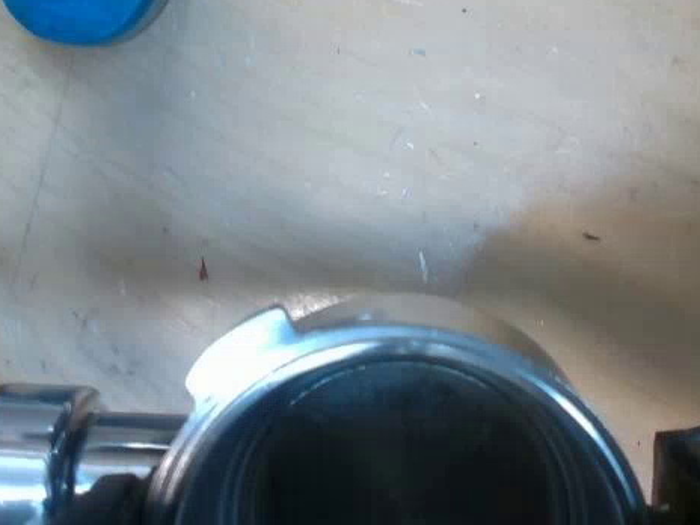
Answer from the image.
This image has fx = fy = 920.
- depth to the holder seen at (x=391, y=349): 4.1 inches
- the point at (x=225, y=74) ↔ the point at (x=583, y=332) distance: 4.5 inches
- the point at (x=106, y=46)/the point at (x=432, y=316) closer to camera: The point at (x=432, y=316)
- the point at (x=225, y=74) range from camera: 9.7 inches
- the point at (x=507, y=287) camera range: 9.0 inches
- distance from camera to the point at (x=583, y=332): 8.8 inches
